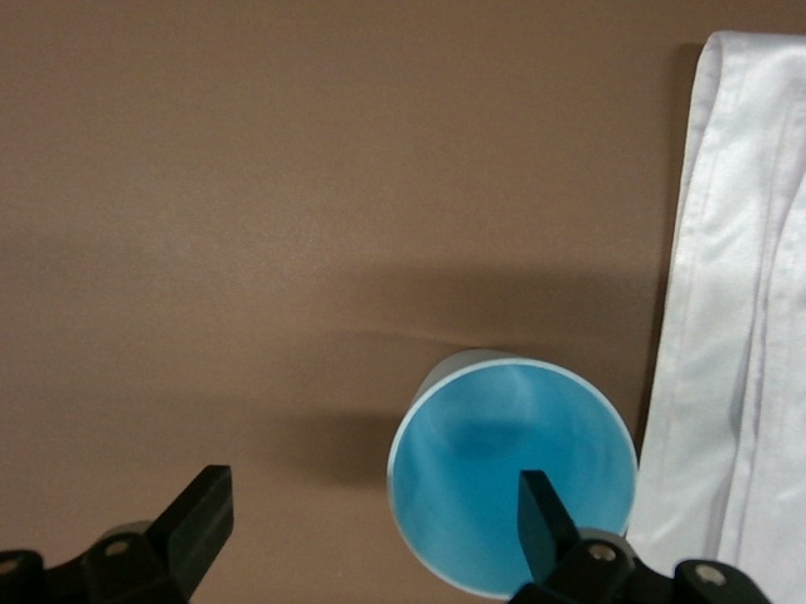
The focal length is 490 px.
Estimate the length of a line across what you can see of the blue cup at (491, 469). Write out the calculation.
Physical size: about 8.3 cm
Edges: (397, 523), (610, 404)
Size in pixels = sqrt((610 - 397)^2 + (523 - 404)^2) = 244 px
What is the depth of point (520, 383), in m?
0.227
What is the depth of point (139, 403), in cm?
23.1
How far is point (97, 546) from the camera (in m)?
0.104
